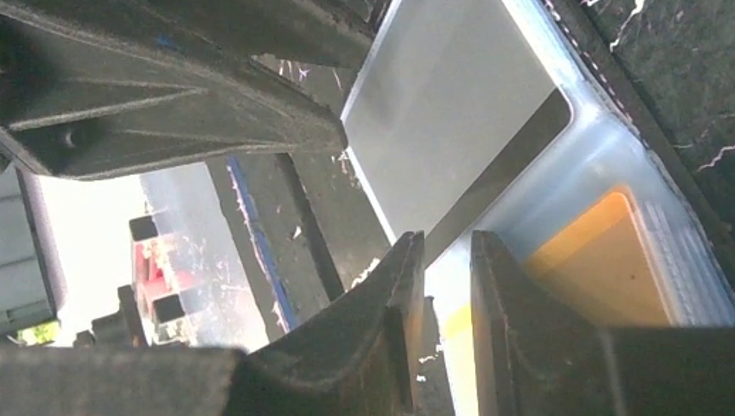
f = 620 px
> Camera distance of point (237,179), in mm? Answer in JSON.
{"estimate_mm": 382}
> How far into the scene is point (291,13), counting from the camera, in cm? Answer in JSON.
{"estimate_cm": 16.8}
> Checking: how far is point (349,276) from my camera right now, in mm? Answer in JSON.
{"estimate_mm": 259}
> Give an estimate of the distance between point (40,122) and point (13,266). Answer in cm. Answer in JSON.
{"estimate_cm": 223.4}
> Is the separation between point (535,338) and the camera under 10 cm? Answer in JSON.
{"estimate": true}
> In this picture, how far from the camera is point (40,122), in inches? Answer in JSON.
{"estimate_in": 6.2}
